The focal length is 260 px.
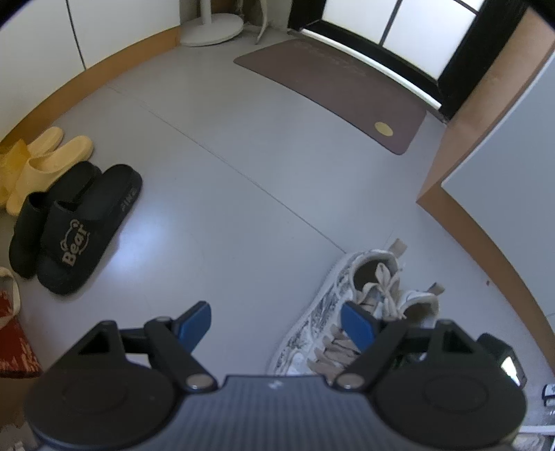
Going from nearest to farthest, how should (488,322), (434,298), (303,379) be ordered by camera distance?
(303,379)
(434,298)
(488,322)

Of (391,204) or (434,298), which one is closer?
(434,298)

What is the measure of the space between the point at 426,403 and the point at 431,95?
0.977 meters

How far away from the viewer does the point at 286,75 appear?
2.057ft

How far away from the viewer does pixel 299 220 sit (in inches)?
17.53

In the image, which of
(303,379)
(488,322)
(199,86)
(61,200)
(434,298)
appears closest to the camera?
(303,379)

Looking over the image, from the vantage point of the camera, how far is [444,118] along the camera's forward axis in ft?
2.236

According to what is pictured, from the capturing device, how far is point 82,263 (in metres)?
0.324

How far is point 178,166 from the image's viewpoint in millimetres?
454

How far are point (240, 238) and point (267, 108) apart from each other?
347 millimetres

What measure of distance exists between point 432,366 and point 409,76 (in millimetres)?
967

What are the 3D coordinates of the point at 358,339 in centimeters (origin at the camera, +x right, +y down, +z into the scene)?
(4.2, 4.8, 11.9)

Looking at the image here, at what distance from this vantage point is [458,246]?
488mm

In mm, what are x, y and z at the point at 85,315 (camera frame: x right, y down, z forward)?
(-310, 115, 321)

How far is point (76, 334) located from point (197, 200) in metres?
0.319

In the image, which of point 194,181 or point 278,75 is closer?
point 194,181

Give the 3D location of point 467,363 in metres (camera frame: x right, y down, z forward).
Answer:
(0.060, 0.038, 0.058)

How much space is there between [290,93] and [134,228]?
506 millimetres

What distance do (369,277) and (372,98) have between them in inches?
23.94

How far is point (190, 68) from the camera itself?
59.7cm

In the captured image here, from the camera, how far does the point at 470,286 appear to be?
1.490ft

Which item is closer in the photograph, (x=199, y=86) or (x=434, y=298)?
(x=434, y=298)

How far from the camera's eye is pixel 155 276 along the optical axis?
0.369 m
